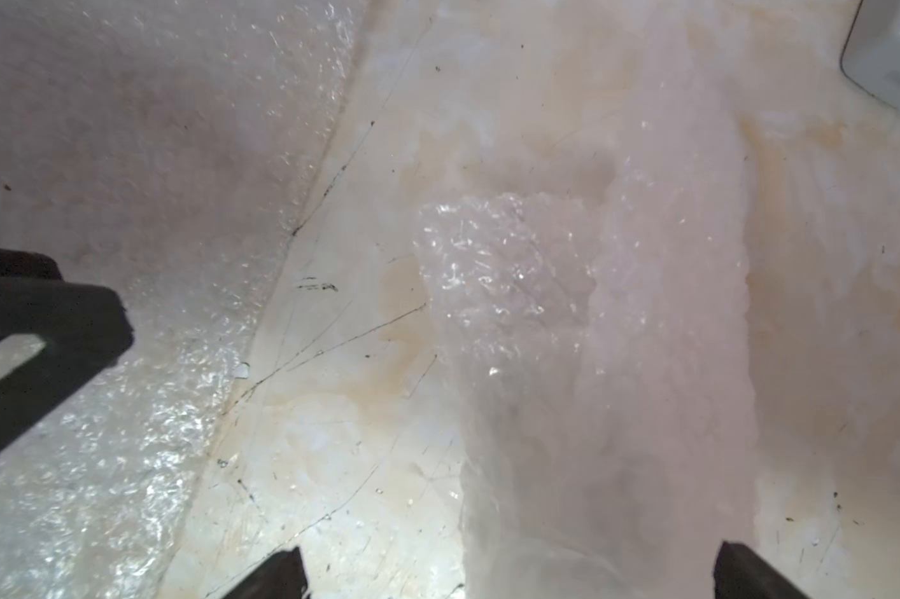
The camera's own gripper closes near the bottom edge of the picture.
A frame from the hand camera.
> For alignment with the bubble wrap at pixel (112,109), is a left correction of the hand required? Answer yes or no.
yes
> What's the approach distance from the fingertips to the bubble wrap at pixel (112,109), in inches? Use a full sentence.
In the pointing direction, the distance still to close between the jaws and the bubble wrap at pixel (112,109) is 5.3 in.
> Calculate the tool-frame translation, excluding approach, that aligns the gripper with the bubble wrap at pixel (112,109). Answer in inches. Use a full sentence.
The alignment correction needed for the bubble wrap at pixel (112,109) in the gripper frame is 6.5 in left and 3.5 in up.
